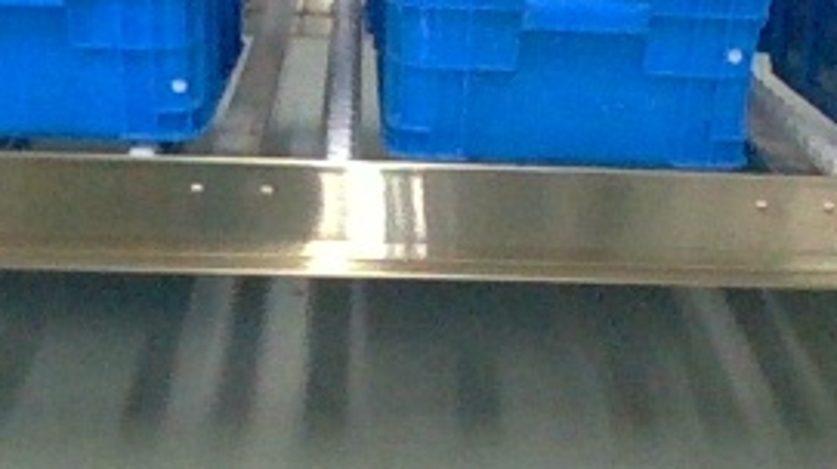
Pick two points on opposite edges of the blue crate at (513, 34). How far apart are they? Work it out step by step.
Physical span ≈ 30.7 cm
Endpoints: (383, 30), (754, 42)
Span in the image = sqrt((754 - 383)^2 + (42 - 30)^2) = 371 px
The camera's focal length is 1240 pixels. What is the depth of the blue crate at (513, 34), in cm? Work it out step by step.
Depth = focal length * physical span / span in the image = 1240 * 30.7 / 371 = 102.6 cm
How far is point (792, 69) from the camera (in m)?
1.361
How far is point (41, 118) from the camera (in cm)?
108.5
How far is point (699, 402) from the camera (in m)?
1.364
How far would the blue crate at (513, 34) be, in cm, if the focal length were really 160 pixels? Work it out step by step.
Depth = focal length * physical span / span in the image = 160 * 30.7 / 371 = 13.2 cm
